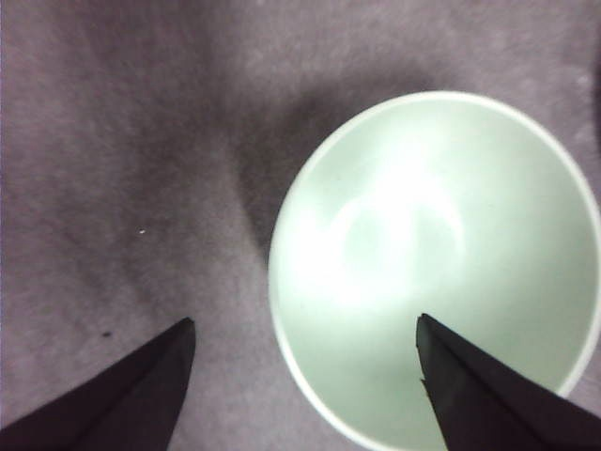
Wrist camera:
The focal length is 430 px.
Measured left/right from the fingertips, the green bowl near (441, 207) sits 64 millimetres to the right.
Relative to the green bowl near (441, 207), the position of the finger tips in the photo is lower.
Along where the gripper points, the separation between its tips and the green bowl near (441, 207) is 93 millimetres.
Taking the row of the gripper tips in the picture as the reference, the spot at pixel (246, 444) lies below it.
